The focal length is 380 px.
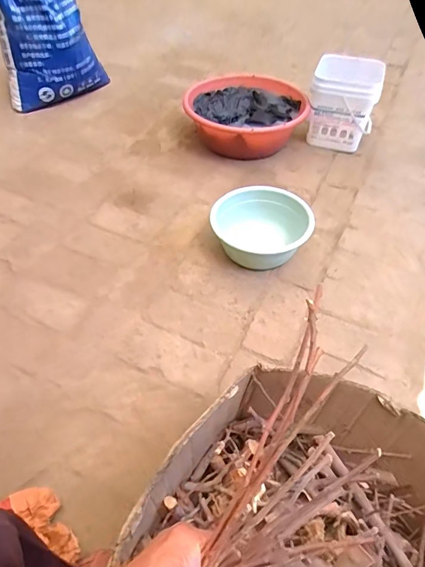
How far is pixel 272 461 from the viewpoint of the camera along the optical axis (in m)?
0.279

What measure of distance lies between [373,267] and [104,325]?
71.7cm

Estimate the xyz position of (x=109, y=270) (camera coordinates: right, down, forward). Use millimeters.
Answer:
(-276, -35, 1023)

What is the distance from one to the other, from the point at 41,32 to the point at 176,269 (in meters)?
1.111

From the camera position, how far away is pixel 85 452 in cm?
73.7

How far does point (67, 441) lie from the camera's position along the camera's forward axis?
747 millimetres

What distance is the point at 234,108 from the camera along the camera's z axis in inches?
54.86

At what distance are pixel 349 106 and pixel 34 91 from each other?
1228mm

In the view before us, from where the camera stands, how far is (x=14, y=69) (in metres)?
1.514

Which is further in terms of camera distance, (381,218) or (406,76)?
(406,76)

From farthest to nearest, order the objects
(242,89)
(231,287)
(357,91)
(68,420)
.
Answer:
1. (242,89)
2. (357,91)
3. (231,287)
4. (68,420)

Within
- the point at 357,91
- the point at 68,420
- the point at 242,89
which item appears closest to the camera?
the point at 68,420

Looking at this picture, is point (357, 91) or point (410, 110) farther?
point (410, 110)

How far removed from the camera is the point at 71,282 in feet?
3.286

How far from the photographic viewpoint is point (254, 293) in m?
0.997

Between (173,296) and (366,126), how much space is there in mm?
949

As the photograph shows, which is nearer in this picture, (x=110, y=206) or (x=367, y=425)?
(x=367, y=425)

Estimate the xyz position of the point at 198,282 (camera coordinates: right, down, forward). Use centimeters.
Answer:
(-3.6, -0.3, 100.3)

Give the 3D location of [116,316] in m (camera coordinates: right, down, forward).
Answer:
(-0.235, 0.082, 0.941)

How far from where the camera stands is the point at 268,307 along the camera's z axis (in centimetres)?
95.4

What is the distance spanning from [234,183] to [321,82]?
44.0 centimetres

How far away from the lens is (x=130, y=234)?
45.89 inches

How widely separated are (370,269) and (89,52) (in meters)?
1.400
